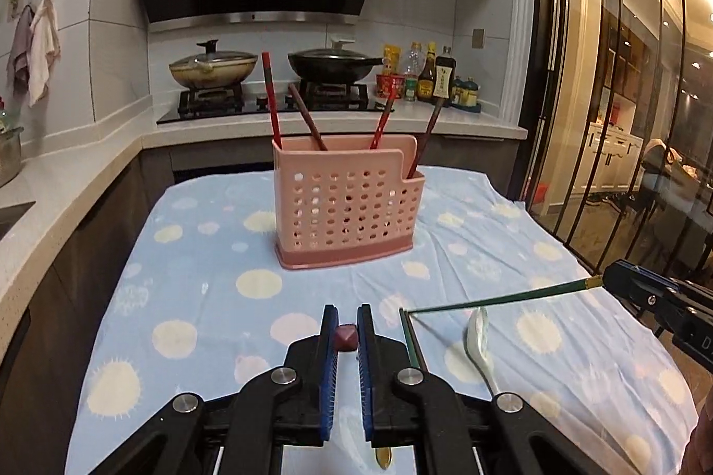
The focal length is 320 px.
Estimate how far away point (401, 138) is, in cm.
40.9
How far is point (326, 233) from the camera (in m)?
0.373
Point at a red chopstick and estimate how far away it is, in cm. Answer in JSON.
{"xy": [391, 99], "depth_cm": 38.9}
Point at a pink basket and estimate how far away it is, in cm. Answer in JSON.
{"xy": [347, 205], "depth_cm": 36.0}
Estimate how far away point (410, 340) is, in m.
0.295
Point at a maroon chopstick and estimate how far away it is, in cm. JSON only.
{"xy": [313, 130], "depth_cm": 36.1}
